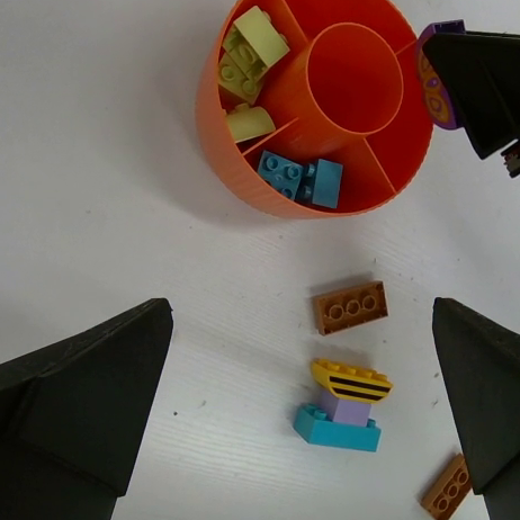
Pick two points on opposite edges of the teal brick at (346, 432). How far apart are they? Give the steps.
Real size ~ 7.1 cm
Edge pixels: (295, 419), (378, 441)
Size in the image = sqrt((378 - 295)**2 + (441 - 419)**2) = 86 px
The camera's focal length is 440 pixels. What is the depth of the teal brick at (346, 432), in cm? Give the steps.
Distance = focal length * real size / size in the image = 440 * 7.1 / 86 = 36.3 cm
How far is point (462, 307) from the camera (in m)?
0.13
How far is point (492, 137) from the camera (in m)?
0.24
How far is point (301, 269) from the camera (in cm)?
35.9
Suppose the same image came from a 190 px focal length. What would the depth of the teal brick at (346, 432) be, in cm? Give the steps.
Distance = focal length * real size / size in the image = 190 * 7.1 / 86 = 15.7 cm
